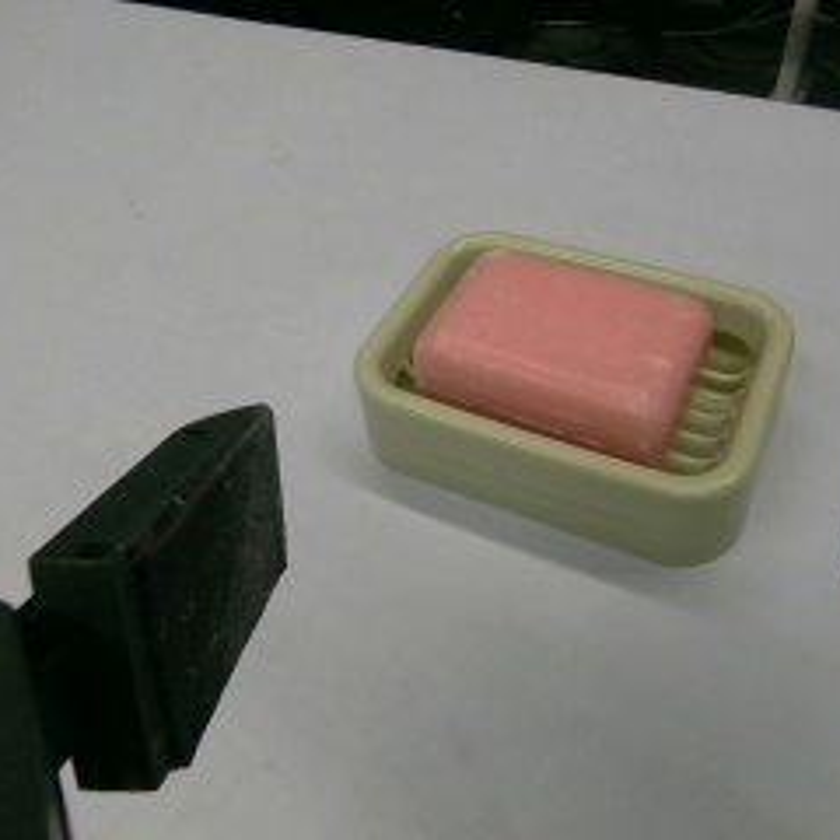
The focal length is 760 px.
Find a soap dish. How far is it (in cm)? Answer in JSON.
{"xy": [663, 512], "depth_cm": 20.2}
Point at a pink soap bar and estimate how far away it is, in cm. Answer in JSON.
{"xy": [561, 344], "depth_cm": 21.1}
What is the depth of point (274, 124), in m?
0.388
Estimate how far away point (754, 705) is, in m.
0.191
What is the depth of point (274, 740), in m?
0.194
